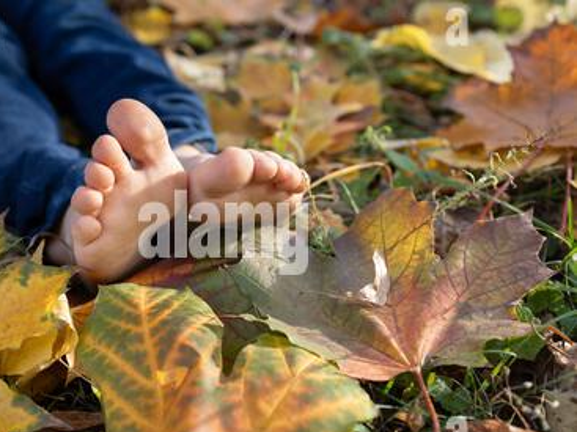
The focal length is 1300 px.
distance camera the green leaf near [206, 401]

24.3 inches

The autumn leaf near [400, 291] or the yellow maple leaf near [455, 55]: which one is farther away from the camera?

The yellow maple leaf

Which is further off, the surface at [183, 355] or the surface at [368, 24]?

The surface at [368, 24]

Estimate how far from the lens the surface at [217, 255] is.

29.6 inches

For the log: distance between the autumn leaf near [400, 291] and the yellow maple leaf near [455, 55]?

16.5 inches

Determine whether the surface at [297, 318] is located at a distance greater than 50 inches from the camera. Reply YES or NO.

NO

